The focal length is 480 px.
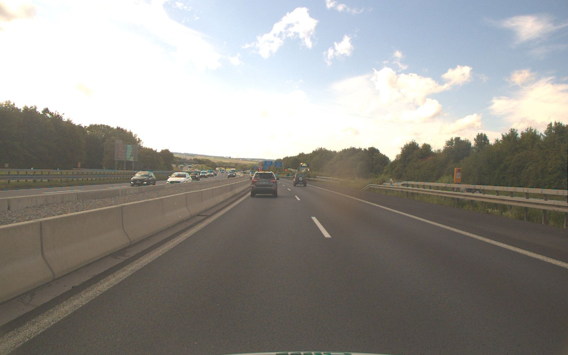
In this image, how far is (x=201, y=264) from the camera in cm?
818

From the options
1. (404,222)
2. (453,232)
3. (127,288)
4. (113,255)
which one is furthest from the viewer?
(404,222)

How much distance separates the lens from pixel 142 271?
7530mm

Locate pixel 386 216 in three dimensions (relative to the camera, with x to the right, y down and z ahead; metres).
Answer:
(3.65, 1.51, 17.83)

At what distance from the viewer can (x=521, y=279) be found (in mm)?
7187

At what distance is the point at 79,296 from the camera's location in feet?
19.6

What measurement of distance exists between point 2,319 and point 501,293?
6.07 meters

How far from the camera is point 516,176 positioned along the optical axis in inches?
3037

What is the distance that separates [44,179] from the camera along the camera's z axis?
42290 mm

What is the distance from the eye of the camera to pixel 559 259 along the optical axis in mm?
9022

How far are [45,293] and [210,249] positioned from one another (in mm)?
3869

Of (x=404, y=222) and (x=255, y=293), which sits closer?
(x=255, y=293)

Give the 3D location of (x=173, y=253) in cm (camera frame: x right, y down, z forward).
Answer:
(-224, 146, 927)

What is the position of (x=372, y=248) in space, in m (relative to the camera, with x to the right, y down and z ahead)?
(1.79, 1.49, 10.14)

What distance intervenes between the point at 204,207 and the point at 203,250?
1072cm

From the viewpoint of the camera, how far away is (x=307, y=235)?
1226 centimetres

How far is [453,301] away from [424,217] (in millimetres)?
12057

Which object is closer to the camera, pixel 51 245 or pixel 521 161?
pixel 51 245

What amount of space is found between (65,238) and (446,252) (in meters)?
7.10

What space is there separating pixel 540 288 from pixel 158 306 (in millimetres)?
5173

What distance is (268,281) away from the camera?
22.7 ft

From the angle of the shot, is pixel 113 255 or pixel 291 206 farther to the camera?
pixel 291 206

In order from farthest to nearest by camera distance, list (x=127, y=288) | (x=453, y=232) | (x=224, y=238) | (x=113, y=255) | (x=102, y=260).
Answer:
(x=453, y=232) → (x=224, y=238) → (x=113, y=255) → (x=102, y=260) → (x=127, y=288)
